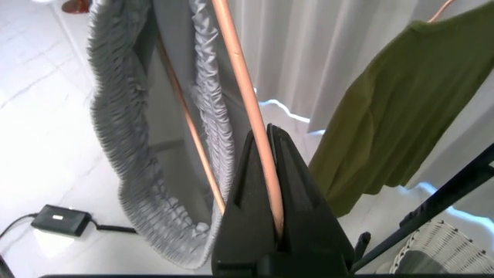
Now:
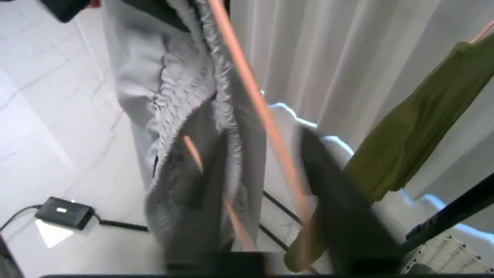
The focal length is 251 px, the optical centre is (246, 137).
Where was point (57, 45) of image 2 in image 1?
[46, 52]
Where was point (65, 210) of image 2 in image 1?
[62, 217]
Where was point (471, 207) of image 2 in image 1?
[458, 190]
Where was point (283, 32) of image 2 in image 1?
[272, 29]
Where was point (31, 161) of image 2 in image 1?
[25, 170]
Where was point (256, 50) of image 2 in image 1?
[246, 48]
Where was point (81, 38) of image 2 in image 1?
[70, 44]
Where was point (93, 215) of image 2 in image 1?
[90, 220]
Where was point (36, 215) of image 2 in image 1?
[32, 224]
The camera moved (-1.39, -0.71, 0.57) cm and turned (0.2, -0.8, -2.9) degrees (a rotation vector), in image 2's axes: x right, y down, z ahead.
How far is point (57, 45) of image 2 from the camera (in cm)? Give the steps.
Same point in image 1: (46, 52)
Lens distortion: small
Without the rotation = (46, 52) rotated by (-0.2, 0.8, 2.9) degrees = (56, 44)
Disparity in x = 56 - 57 = -1 px, too small to triangulate
Estimated depth ≈ 200.9 cm
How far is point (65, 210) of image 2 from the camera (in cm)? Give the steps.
Same point in image 1: (62, 217)
Lens distortion: small
Without the rotation = (62, 217) rotated by (-0.2, 0.8, 2.9) degrees = (63, 208)
Disparity in x = 63 - 65 = -2 px, too small to triangulate
Estimated depth ≈ 107.2 cm
